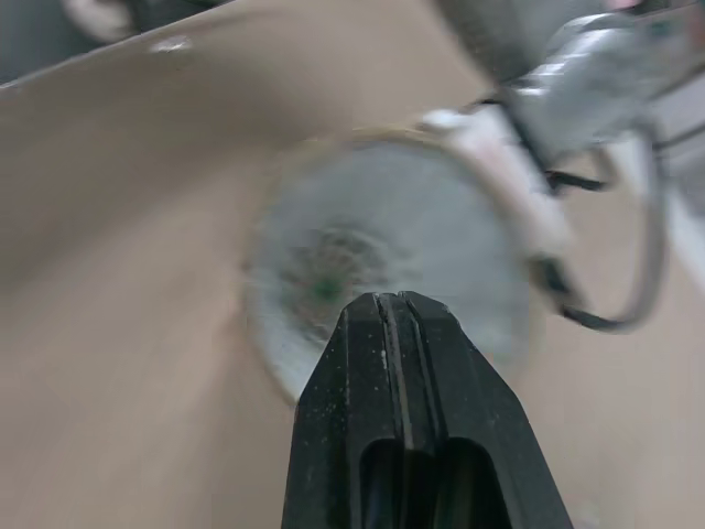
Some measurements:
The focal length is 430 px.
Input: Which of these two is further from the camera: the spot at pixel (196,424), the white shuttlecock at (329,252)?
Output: spot at pixel (196,424)
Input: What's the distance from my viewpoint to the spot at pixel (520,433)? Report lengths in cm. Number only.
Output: 5.9
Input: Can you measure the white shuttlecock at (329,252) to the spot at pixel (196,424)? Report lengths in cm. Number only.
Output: 10.9
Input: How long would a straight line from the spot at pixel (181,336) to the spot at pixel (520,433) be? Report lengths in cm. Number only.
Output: 17.8
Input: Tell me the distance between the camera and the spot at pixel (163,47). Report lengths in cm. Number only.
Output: 23.5
